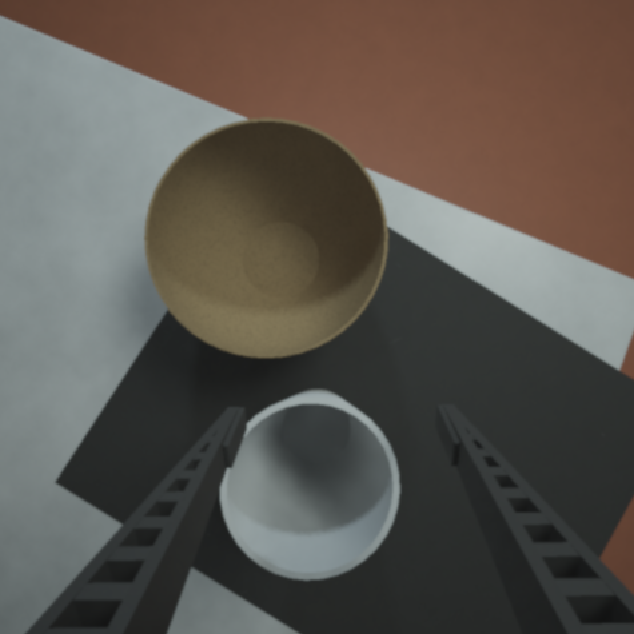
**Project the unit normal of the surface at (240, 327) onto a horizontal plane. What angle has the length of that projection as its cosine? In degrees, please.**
35

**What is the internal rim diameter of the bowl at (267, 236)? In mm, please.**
137

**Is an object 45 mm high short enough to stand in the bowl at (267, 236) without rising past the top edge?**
yes

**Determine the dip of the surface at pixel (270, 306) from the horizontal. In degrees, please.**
35

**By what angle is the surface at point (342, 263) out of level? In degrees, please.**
42

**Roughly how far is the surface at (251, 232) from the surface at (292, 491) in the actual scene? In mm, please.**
183

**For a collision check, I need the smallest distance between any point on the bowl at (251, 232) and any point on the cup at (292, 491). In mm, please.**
23

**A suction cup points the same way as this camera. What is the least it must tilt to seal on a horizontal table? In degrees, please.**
3

